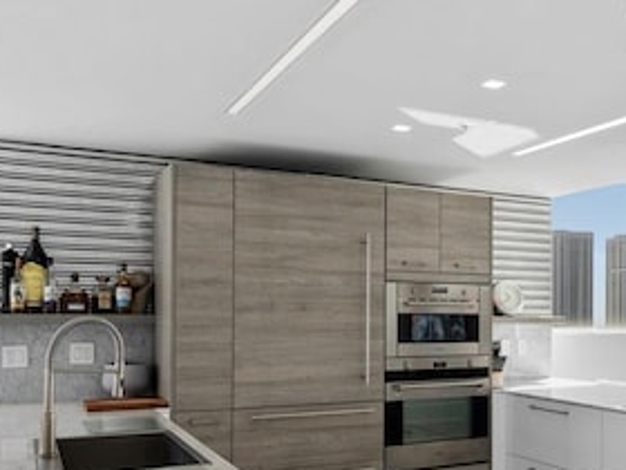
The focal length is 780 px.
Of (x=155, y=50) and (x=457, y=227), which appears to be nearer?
(x=155, y=50)

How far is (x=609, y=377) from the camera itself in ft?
17.9

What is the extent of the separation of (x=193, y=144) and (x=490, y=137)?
1.55 m

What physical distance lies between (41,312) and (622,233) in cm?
399

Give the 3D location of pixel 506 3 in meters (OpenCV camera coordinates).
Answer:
(0.56, -0.66, 2.25)

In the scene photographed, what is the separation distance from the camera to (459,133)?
3.81 meters

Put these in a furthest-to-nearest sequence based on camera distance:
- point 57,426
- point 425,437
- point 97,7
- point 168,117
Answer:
point 425,437
point 168,117
point 57,426
point 97,7

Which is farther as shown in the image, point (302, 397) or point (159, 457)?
point (302, 397)

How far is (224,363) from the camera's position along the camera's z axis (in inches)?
159

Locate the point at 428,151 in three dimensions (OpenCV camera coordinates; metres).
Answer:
(0.63, -0.45, 4.23)

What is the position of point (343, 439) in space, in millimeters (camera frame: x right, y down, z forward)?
(172, 1129, 4237)

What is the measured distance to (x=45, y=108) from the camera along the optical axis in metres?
3.66

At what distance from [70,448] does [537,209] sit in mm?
3789

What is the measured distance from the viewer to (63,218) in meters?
4.34

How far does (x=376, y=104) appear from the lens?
337cm

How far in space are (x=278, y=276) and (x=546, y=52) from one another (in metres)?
2.03

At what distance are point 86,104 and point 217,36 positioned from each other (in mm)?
1099

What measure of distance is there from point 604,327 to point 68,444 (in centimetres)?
401

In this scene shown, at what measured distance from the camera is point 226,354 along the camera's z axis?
4.04 meters

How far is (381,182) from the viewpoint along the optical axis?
4.58 m

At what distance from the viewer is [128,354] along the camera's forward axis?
4366mm

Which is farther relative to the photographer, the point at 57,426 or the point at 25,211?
the point at 25,211

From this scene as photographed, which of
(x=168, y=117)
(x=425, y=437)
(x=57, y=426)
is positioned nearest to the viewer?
(x=57, y=426)
